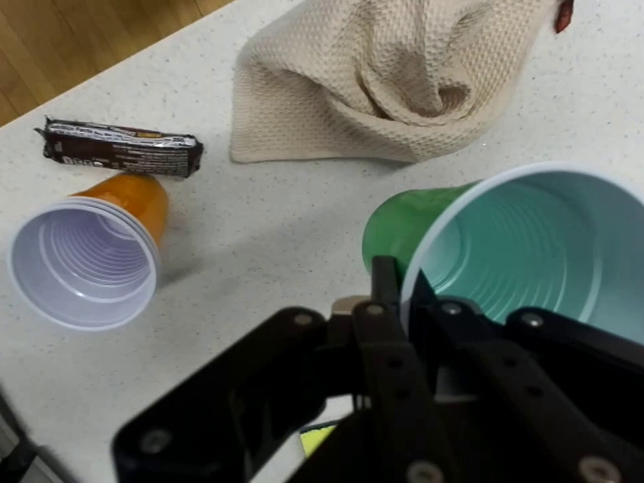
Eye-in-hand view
Input: Answer false or true: the dark wrapped bar is to the left of the green plastic cup. Answer in JSON.
Output: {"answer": "true"}
Input: Looking from the camera, on which side of the green plastic cup would you fail to find the dark wrapped bar, right or left? Answer in JSON.
Output: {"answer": "right"}
Input: If the only one of the dark wrapped bar and the green plastic cup left unmoved is the one nearest the lens, is the dark wrapped bar left unmoved? Answer in JSON.
Output: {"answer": "no"}
Input: Suppose a lens blur is added that grows stronger with distance from the camera. Which of the dark wrapped bar or the green plastic cup would be more blurred? Answer in JSON.
Output: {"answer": "the dark wrapped bar"}
